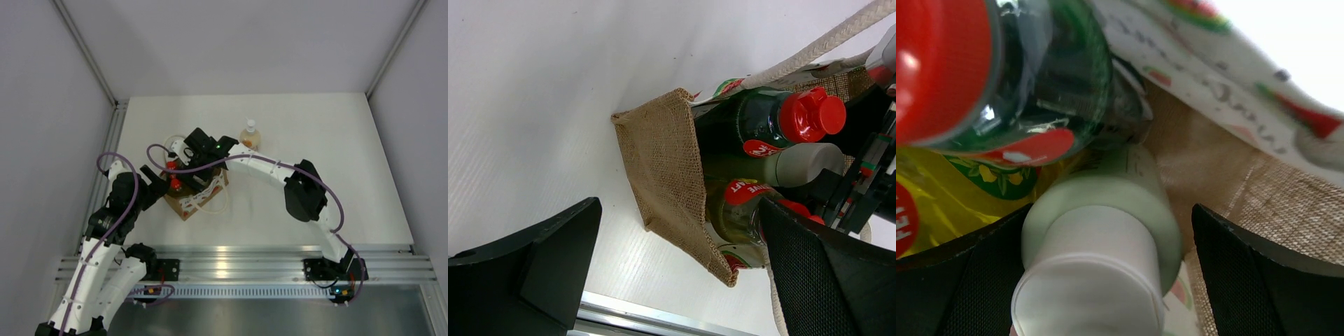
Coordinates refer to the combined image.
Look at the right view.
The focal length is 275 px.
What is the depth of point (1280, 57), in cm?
6.4
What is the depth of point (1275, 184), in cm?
16.2
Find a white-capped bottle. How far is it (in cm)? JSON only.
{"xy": [1099, 244], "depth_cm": 8.2}
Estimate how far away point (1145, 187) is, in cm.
11.2
